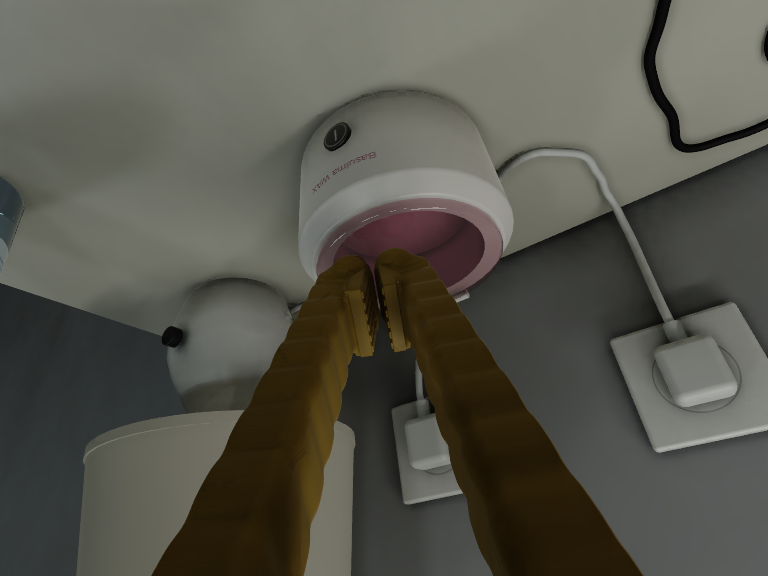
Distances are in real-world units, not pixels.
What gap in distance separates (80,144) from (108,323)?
2.204ft

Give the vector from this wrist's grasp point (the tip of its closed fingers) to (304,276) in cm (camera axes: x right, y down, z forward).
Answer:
(-6.9, -1.3, 19.0)

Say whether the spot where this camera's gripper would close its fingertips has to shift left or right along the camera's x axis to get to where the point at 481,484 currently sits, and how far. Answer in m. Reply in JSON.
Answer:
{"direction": "right", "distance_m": 0.022}

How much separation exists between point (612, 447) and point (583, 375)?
0.055 metres

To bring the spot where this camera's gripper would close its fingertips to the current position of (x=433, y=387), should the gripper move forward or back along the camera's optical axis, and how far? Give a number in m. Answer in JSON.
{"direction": "back", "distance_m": 0.100}

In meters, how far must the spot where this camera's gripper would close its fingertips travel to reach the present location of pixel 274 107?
0.129

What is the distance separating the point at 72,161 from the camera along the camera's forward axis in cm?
28.5

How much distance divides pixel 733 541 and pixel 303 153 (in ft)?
1.173

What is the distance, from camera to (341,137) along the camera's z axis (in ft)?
0.832

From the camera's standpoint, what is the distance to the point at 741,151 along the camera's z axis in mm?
351

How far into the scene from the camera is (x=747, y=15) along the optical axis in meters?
0.257

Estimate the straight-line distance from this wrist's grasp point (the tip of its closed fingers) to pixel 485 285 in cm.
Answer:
23.0

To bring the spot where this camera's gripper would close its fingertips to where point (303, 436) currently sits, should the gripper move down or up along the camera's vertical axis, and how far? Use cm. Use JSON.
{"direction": "down", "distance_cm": 3.4}

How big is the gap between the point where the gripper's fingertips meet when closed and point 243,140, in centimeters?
13.7

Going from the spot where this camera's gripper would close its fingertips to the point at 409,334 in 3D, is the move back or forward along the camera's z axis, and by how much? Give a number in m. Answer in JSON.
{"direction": "back", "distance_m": 0.040}

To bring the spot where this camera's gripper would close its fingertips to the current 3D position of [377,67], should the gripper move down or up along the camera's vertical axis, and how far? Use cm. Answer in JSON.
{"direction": "up", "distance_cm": 12.5}

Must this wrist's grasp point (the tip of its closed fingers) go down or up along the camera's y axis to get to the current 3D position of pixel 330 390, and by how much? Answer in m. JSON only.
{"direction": "down", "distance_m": 0.031}

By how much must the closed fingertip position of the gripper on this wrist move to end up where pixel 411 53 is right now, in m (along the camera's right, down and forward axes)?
(0.019, -0.130, 0.018)

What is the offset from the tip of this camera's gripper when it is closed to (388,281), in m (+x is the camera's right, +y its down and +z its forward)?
(0.005, -0.006, -0.036)

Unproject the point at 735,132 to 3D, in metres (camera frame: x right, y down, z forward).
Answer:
(0.251, -0.111, 0.330)
